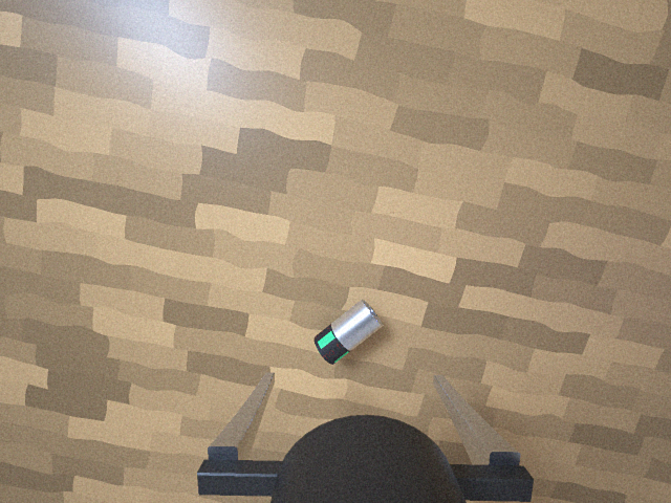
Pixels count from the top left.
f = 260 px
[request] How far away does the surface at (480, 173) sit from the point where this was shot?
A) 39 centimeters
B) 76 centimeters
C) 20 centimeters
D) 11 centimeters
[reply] C
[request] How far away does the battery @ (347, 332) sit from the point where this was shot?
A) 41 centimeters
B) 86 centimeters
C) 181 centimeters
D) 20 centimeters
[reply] D
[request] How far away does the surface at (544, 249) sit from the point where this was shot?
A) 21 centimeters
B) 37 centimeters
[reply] A
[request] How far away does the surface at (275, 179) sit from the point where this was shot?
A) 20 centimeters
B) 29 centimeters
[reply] A
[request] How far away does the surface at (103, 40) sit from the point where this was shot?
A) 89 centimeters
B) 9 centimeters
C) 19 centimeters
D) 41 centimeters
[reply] C
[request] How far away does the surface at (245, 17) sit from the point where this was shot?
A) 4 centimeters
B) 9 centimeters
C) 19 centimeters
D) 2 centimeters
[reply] C
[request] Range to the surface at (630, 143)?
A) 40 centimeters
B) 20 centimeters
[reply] B
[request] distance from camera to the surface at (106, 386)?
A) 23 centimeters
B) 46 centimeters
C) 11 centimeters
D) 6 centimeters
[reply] A
